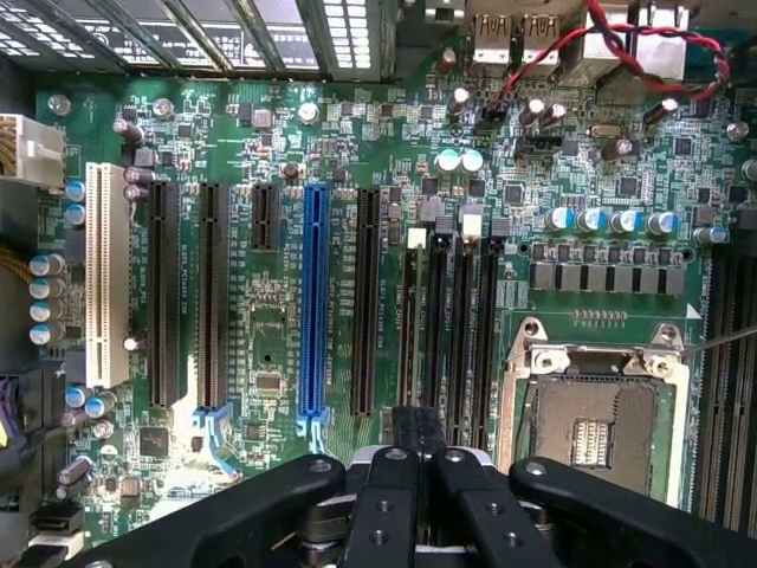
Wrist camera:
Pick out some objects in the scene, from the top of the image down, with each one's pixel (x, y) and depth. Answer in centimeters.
- cylindrical capacitor: [459, 99], 17.3 cm
- cylindrical capacitor: [666, 108], 17.2 cm
- cylindrical capacitor: [535, 108], 17.3 cm
- cylindrical capacitor: [130, 131], 17.8 cm
- cylindrical capacitor: [446, 162], 17.7 cm
- white expansion slot: [108, 212], 17.2 cm
- cylindrical capacitor: [557, 218], 18.1 cm
- cylindrical capacitor: [590, 219], 18.0 cm
- cylindrical capacitor: [622, 221], 17.9 cm
- cylindrical capacitor: [662, 223], 17.9 cm
- black expansion slot: [368, 228], 18.0 cm
- blue expansion slot: [316, 236], 18.2 cm
- cylindrical capacitor: [705, 236], 18.3 cm
- cylindrical capacitor: [49, 286], 18.1 cm
- black expansion slot: [163, 294], 18.0 cm
- cylindrical capacitor: [43, 310], 18.1 cm
- black expansion slot: [212, 336], 18.1 cm
- cylindrical capacitor: [76, 397], 18.4 cm
- cylindrical capacitor: [96, 407], 18.4 cm
- cylindrical capacitor: [81, 466], 19.0 cm

